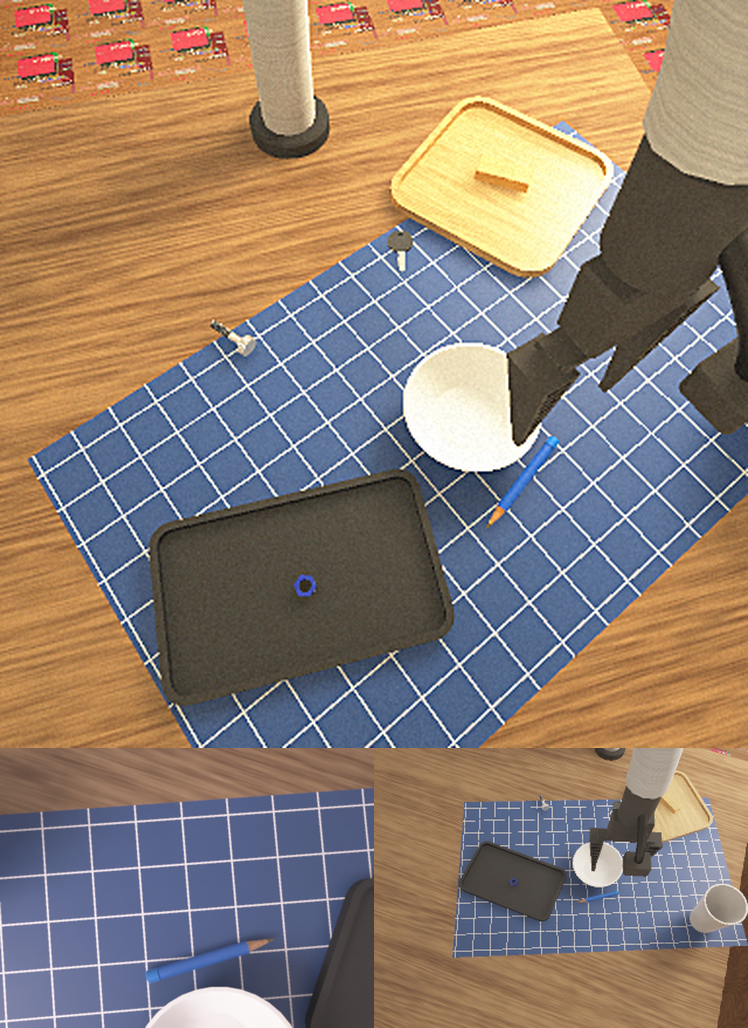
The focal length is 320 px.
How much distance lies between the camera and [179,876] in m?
0.259

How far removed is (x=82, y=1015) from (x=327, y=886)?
224mm

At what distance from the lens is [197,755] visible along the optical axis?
263mm

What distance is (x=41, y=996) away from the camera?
253 mm

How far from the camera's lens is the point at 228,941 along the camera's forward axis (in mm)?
258

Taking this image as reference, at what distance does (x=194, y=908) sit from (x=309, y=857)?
4.06 inches

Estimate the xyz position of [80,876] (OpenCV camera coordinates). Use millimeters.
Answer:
(-86, -10, 258)

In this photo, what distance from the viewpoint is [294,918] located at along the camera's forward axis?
0.853 feet

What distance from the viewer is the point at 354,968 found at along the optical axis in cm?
25.6

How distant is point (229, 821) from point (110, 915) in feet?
0.406

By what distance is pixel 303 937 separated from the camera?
10.22 inches

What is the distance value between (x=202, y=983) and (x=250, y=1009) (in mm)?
41

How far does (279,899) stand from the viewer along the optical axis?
0.854 ft

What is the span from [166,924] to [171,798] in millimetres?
104

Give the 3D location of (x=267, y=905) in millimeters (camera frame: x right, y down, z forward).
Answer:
(66, 15, 260)

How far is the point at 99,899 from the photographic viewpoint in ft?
0.844

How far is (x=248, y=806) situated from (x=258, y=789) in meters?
0.017

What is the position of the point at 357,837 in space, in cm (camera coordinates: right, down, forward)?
(14.1, -4.2, 26.3)
